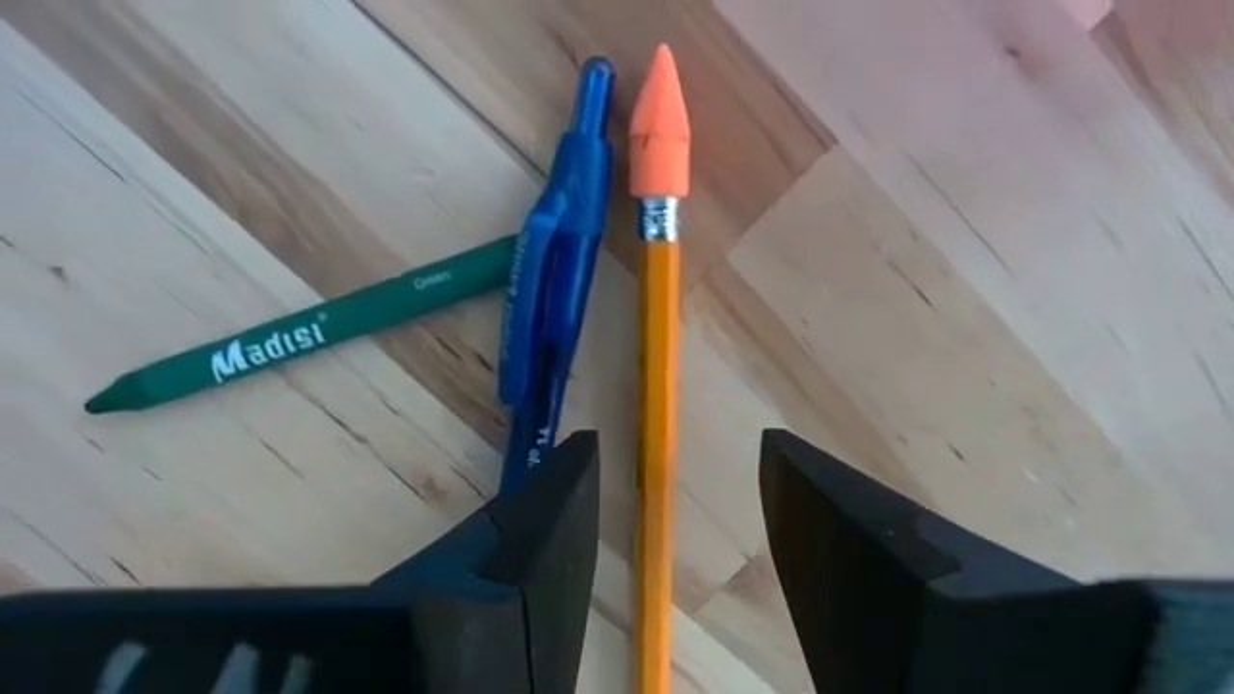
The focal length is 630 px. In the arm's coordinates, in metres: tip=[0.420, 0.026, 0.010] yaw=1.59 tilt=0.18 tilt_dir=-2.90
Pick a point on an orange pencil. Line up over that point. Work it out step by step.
Orange pencil: pixel (656, 386)
Spot straight below the gripper: (686, 434)
Offset right in the image: about -0.006 m
Offset up in the image: about 0.009 m
Image right, in the arm's axes = (cos(yaw), sin(yaw)) = (cos(1.59), sin(1.59)) = (-0.019, 1.000)
Image up, in the arm's axes = (-sin(yaw), cos(yaw)) = (-1.000, -0.019)
Move = offset right * image right + offset up * image up = -0.006 * (-0.019, 1.000) + 0.009 * (-1.000, -0.019) = (-0.009, -0.006) m
Goal = tip + move = (0.420, 0.026) + (-0.009, -0.006) = (0.411, 0.020) m
Distance to move = sqrt((-0.009)^2 + (-0.006)^2) = 0.011 m
Lined up to begin with (within 0.02 m)? 0.011 < 0.02, so yes
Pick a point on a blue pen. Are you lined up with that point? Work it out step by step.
Blue pen: pixel (550, 290)
Spot straight below the gripper: (686, 434)
Offset right in the image: about -0.024 m
Offset up in the image: about 0.027 m
Image right, in the arm's axes = (cos(yaw), sin(yaw)) = (cos(1.59), sin(1.59)) = (-0.019, 1.000)
Image up, in the arm's axes = (-sin(yaw), cos(yaw)) = (-1.000, -0.019)
Move = offset right * image right + offset up * image up = -0.024 * (-0.019, 1.000) + 0.027 * (-1.000, -0.019) = (-0.027, -0.025) m
Goal = tip + move = (0.420, 0.026) + (-0.027, -0.025) = (0.393, 0.001) m
Distance to move = sqrt((-0.027)^2 + (-0.025)^2) = 0.037 m
Lined up (within 0.02 m)? 0.037 >= 0.02, so no
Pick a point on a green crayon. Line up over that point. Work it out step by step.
Green crayon: pixel (290, 347)
Spot straight below the gripper: (686, 434)
Offset right in the image: about -0.074 m
Offset up in the image: about 0.016 m
Image right, in the arm's axes = (cos(yaw), sin(yaw)) = (cos(1.59), sin(1.59)) = (-0.019, 1.000)
Image up, in the arm's axes = (-sin(yaw), cos(yaw)) = (-1.000, -0.019)
Move = offset right * image right + offset up * image up = -0.074 * (-0.019, 1.000) + 0.016 * (-1.000, -0.019) = (-0.015, -0.074) m
Goal = tip + move = (0.420, 0.026) + (-0.015, -0.074) = (0.405, -0.048) m
Distance to move = sqrt((-0.015)^2 + (-0.074)^2) = 0.076 m
Lined up to begin with (within 0.02 m)? 0.076 >= 0.02, so no
